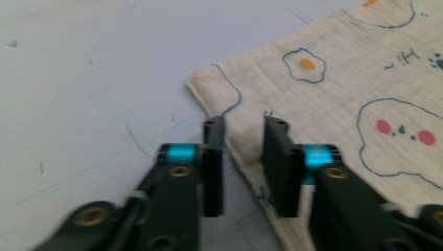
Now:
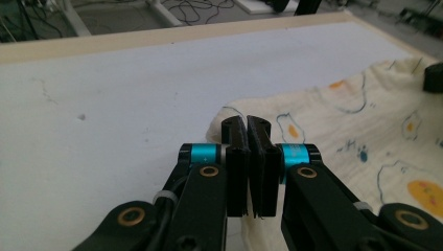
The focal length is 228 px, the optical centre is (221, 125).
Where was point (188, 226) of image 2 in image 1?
on the gripper
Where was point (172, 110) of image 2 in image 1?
[128, 26]
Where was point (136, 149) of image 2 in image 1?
[78, 73]
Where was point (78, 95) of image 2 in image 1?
[12, 21]
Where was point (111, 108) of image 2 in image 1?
[51, 31]
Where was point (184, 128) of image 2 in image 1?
[141, 44]
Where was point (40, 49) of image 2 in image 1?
out of view
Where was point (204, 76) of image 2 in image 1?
out of view
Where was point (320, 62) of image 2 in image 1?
out of view
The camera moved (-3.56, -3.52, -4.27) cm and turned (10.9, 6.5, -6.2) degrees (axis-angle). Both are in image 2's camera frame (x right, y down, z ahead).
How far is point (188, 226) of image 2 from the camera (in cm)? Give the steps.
Same point in image 1: it moves with the camera, so can't triangulate
Depth by eye ≈ 5.1 cm
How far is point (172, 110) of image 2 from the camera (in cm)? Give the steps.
Same point in image 1: (128, 26)
Lens distortion: small
Without the rotation = (128, 26) rotated by (-10.9, -6.5, 6.2) degrees = (113, 60)
Disparity in x = 113 − 172 = -59 px
Pixels from centre = 113 − 221 = -108 px
Depth = (focal length × move right − pixels from centre × move ahead) / disparity = (228 × (-3.56) − (-108) × (-4.27)) / (-59) = (-811.68 − 461.16) / (-59) = -1272.84 / (-59) = 21.6 cm
